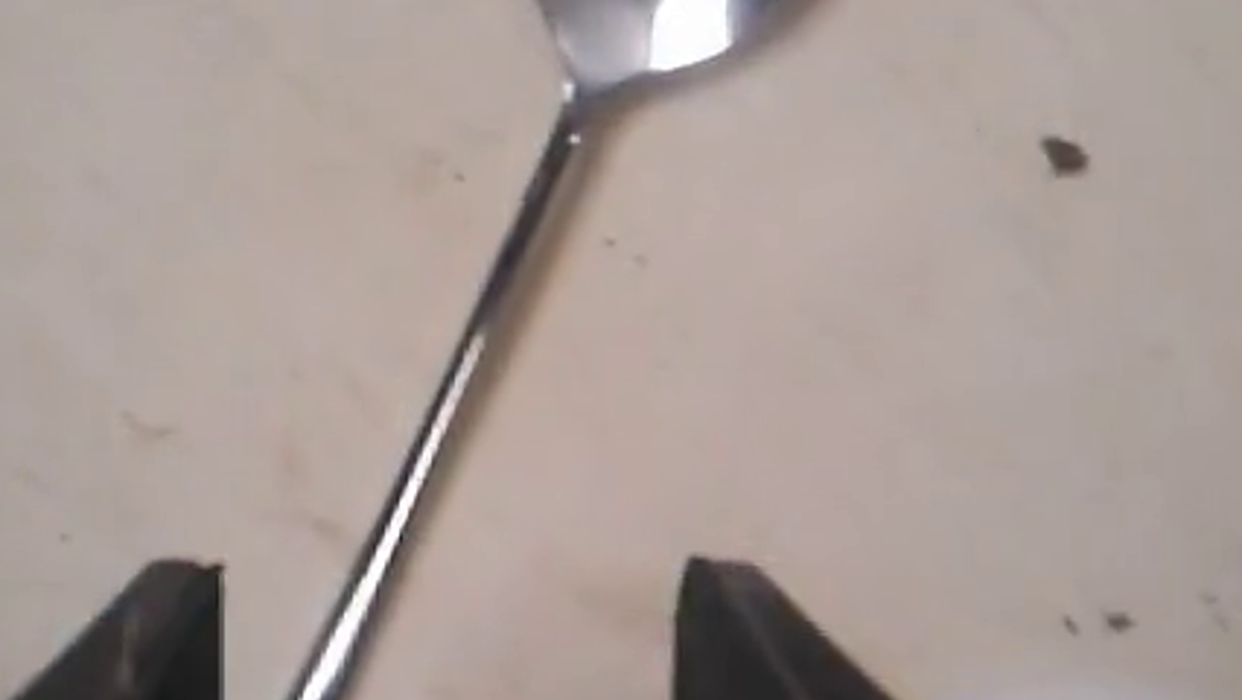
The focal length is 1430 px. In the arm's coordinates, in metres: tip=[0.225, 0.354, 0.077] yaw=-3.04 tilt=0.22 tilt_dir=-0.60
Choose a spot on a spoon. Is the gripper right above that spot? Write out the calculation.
Spoon: pixel (494, 284)
Going straight down, the gripper lands at: (546, 381)
Gap right in the image ≈ -0.008 m
Gap up in the image ≈ 0.014 m
Image right, in the arm's axes = (cos(yaw), sin(yaw)) = (cos(-3.04), sin(-3.04)) = (-0.995, -0.101)
Image up, in the arm's axes = (-sin(yaw), cos(yaw)) = (0.101, -0.995)
Move = gap right · image right + gap up · image up = -0.008 · (-0.995, -0.101) + 0.014 · (0.101, -0.995) = (0.009, -0.013) m
Goal = tip + move = (0.225, 0.354) + (0.009, -0.013) = (0.234, 0.341) m
Length of the move = √(0.009² + (-0.013)²) = 0.016 m
Lined up (within 0.02 m)? 0.016 < 0.02, so yes
